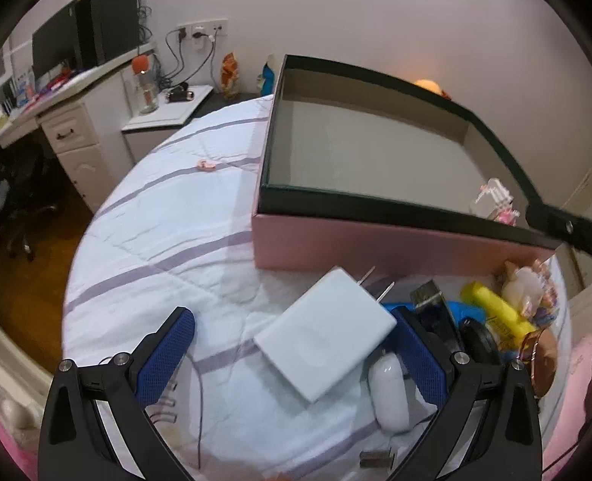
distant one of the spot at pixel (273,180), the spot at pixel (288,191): spot at pixel (273,180)
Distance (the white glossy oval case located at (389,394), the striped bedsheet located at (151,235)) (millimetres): 156
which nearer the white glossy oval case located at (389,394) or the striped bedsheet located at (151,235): white glossy oval case
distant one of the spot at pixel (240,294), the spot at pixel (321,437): spot at pixel (240,294)
